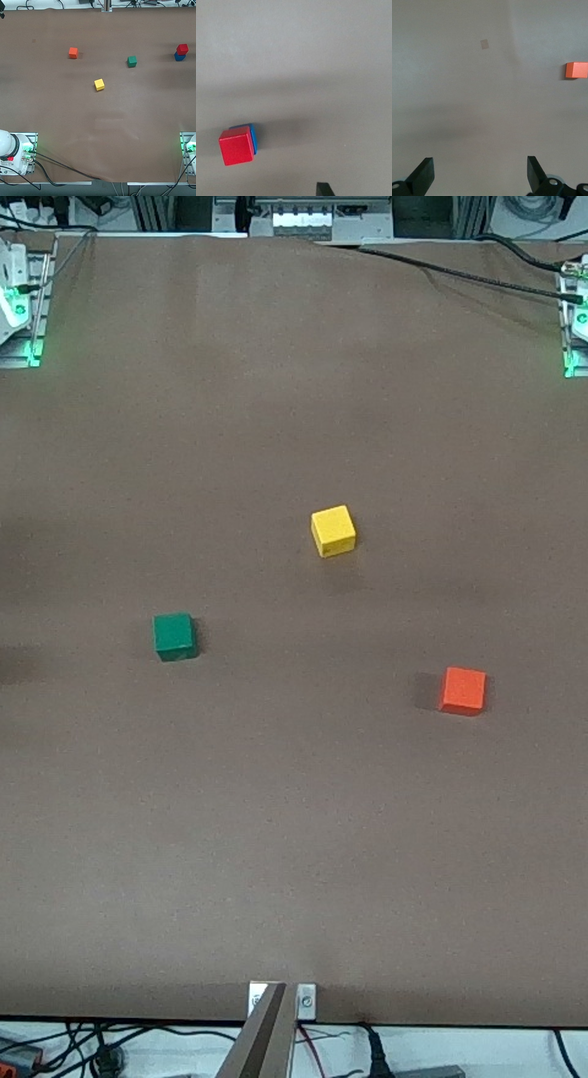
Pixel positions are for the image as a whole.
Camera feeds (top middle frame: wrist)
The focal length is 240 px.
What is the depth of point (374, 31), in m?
0.458
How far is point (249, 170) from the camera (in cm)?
50.3
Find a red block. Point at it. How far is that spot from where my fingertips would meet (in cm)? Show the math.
Where the fingertips would meet: at (247, 186), depth ≈ 16.4 cm
Red block: at (236, 145), depth ≈ 39.4 cm
Forward = object depth - fingertip depth = 39.4 - 16.4 = 23.0 cm
Right of the fingertips ≈ -3.4 cm
Down from the fingertips ≈ 1.4 cm
Total distance = √(forward² + right² + down²) = √(23.0² + (-3.4)² + 1.4²) = 23.3 cm
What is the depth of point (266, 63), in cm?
46.5
